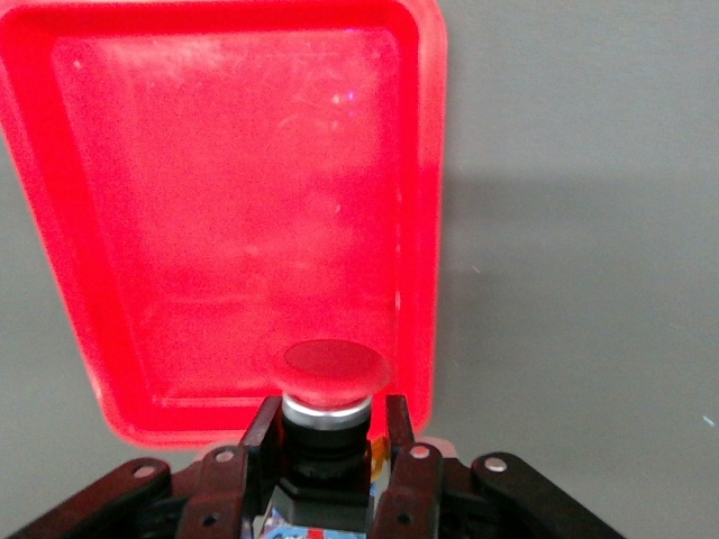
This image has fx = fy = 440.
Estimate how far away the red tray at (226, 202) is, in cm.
29.4
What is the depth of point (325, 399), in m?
0.123
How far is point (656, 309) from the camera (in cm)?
35.0
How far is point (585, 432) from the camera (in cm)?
40.3
